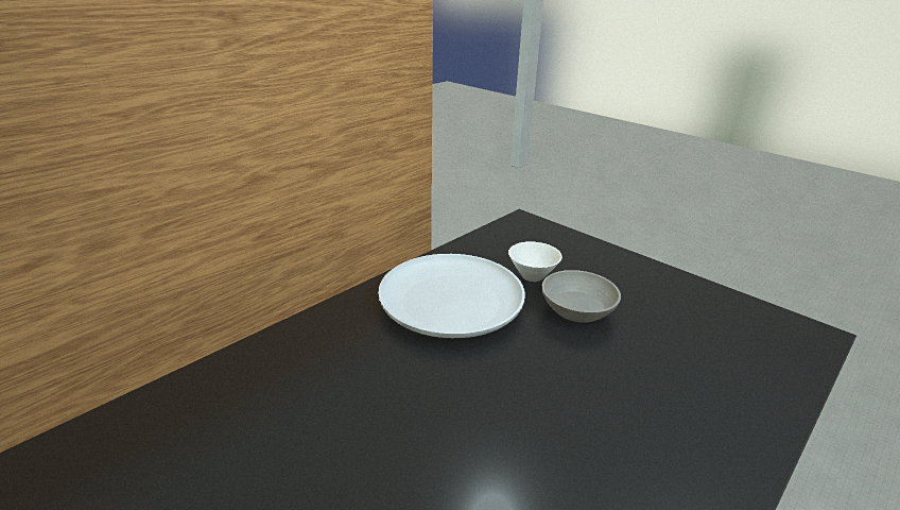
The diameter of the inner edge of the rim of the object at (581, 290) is 122 millimetres.
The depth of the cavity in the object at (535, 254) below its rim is 43 millimetres.
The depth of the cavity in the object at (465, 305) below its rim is 25 millimetres.
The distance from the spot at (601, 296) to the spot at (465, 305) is 237 millimetres.
